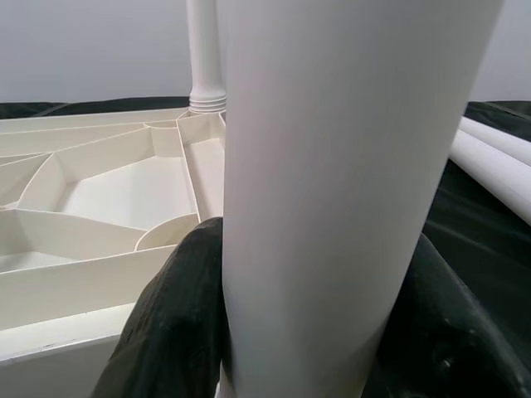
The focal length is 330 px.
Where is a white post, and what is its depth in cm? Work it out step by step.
Pixel: (207, 95)
Edges: (190, 56), (219, 55)
Span in the image = √((219 − 190)² + (56 − 55)²) = 29 px
Actual span ≈ 3.2 cm
Depth = focal length × actual span ÷ span in the image = 330 × 3.2 ÷ 29 = 36.4 cm
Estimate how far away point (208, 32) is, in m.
0.364
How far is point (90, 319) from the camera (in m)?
0.173
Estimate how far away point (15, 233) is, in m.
0.210
